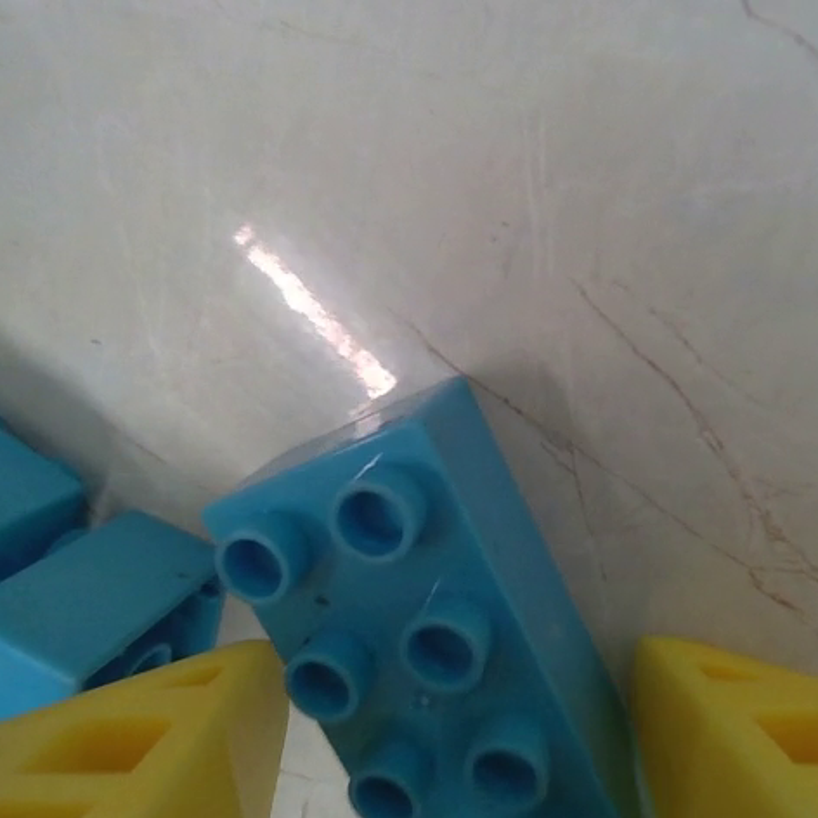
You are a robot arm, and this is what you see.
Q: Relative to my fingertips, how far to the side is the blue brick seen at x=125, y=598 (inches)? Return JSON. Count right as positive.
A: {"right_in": -1.7}
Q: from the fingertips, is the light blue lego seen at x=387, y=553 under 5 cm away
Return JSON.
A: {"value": true}
